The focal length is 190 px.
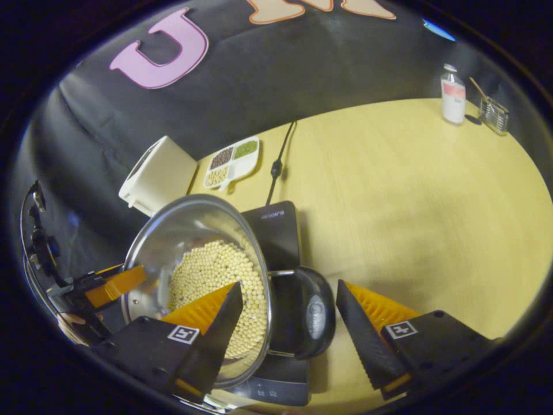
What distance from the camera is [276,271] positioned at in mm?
186

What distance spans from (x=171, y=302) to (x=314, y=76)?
1.891 ft

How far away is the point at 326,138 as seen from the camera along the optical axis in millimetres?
360

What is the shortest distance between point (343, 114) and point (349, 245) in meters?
0.37

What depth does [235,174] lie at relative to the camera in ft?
1.26

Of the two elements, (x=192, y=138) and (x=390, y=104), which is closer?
(x=390, y=104)

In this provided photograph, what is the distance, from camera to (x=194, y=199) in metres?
0.22

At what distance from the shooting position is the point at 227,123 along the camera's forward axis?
43.5 cm

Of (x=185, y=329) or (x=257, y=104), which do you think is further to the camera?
(x=257, y=104)

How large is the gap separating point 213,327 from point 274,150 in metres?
0.40

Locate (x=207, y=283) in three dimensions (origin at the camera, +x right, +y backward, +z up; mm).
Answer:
(-94, -214, -113)

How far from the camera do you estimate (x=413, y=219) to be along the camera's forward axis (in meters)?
0.20

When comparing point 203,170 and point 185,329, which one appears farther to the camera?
point 203,170

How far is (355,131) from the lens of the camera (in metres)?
0.34

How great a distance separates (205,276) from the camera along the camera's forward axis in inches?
8.67

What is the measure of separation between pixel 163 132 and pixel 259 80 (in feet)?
1.05

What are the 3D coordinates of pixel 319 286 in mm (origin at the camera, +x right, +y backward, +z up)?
(33, -128, -69)
